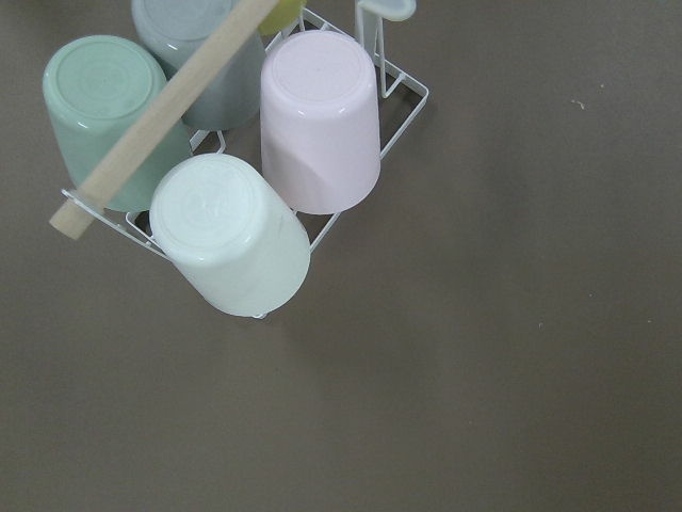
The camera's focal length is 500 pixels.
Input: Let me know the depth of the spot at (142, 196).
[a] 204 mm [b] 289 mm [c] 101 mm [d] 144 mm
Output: [b]
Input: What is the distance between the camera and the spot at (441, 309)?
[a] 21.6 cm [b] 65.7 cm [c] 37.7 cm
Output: [c]
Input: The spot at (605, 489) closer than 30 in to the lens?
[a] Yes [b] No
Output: [a]
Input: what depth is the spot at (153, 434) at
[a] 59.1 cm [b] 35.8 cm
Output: [b]
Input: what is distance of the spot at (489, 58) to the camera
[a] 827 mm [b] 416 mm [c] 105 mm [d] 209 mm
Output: [b]
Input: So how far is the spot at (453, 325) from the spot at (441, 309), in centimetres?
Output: 1.5 cm
